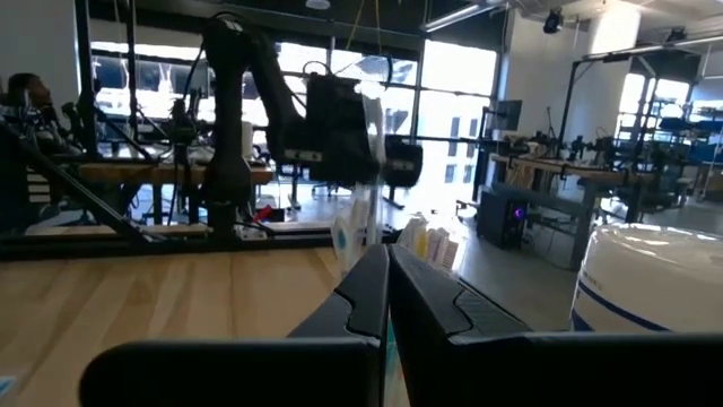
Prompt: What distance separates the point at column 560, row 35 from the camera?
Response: 4.84 metres.

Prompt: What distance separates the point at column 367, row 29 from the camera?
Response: 4.46 metres.

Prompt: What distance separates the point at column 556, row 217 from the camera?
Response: 3.31 metres.

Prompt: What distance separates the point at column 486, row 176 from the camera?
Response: 4.19 metres.

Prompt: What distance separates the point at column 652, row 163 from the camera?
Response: 3.12 metres.

